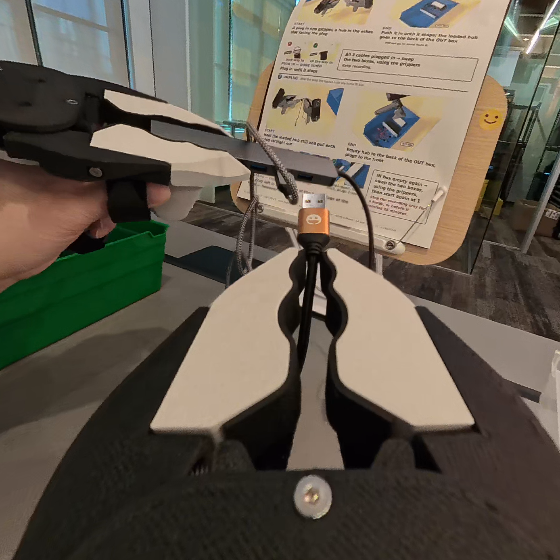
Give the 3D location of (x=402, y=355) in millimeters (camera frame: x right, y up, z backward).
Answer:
(31, -18, -77)

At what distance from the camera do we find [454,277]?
246.6 cm

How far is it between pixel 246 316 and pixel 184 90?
11.680ft

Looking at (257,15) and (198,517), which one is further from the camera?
(257,15)

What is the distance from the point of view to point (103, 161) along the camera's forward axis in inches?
7.05

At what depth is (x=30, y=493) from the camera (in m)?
0.256

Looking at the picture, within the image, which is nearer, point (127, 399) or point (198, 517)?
point (198, 517)

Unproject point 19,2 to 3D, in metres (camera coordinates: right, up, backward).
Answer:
(-1.700, 1.850, -2.328)

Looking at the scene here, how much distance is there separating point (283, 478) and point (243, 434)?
0.017m

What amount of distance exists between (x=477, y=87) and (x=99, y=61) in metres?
3.409

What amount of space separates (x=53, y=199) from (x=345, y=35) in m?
0.417

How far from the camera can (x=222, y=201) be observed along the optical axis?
391.7 cm

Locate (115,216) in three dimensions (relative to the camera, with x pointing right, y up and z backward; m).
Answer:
(-0.099, 0.040, -0.214)

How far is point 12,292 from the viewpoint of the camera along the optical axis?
0.333 metres

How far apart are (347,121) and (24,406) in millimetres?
460

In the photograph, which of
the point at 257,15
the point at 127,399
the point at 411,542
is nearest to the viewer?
the point at 411,542

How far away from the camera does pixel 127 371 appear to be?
36.5 cm

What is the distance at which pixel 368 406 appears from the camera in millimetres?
67

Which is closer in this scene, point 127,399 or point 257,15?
point 127,399

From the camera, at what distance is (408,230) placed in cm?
38.0

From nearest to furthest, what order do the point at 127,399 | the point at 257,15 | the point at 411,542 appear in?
1. the point at 411,542
2. the point at 127,399
3. the point at 257,15

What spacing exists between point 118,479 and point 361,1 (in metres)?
0.573

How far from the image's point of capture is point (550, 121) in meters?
4.185
